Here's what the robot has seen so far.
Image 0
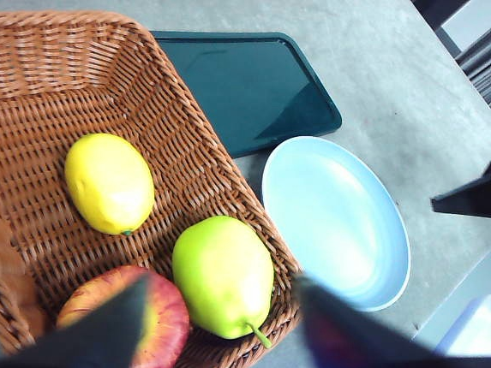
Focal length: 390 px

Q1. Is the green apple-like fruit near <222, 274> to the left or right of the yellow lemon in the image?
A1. right

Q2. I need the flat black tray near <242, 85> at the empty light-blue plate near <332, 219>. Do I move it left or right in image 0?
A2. right

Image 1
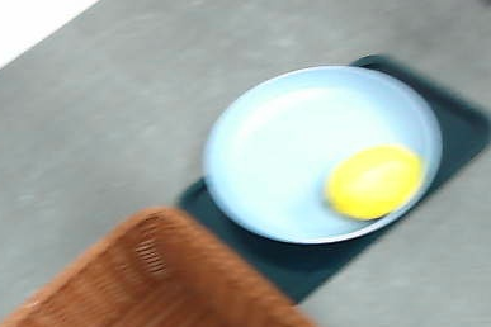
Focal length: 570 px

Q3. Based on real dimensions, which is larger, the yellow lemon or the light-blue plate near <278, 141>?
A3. the light-blue plate

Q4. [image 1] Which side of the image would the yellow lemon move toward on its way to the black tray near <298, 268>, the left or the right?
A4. left

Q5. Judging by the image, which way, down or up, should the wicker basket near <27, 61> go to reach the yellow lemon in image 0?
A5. down

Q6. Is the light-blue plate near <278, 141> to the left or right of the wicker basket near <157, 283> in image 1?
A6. right

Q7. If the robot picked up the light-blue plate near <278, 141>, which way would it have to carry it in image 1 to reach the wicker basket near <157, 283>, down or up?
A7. down

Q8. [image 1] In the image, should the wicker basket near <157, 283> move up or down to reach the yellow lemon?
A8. up

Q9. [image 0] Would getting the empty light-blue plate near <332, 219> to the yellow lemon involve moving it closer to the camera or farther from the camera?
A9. closer

